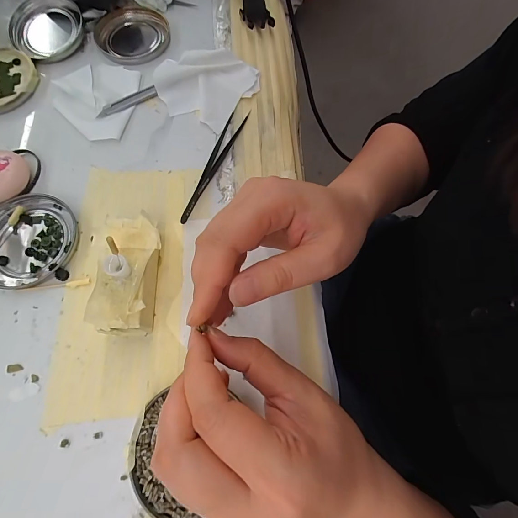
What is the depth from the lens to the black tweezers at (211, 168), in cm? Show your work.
Edge pixels: (249, 112), (182, 224)
Physical span across the line of sight ≈ 11.8 cm
Span in the image = √((249 - 182)² + (224 - 112)²) = 131 px
Focal length ≈ 310 px
Distance from the camera = focal length · physical span / span in the image = 310 · 11.8 / 131 = 27.9 cm
